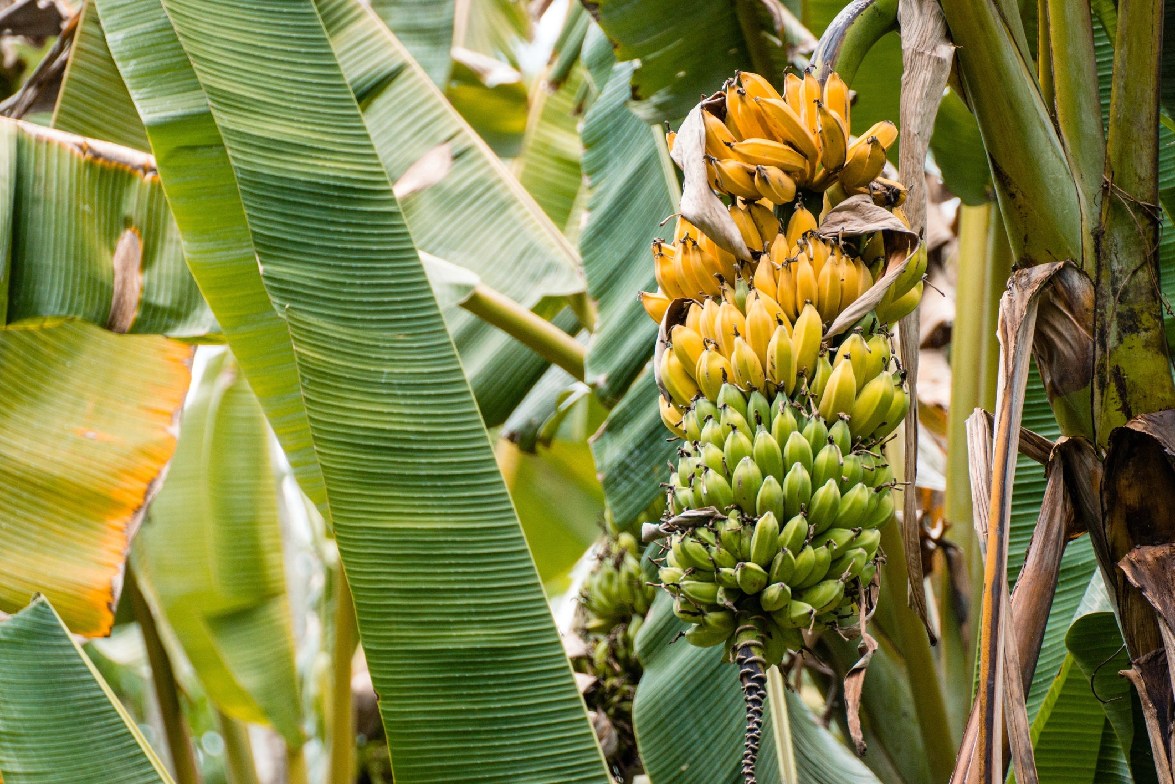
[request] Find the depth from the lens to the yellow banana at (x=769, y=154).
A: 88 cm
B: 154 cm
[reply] B
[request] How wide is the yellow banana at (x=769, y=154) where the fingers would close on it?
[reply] 3 cm.
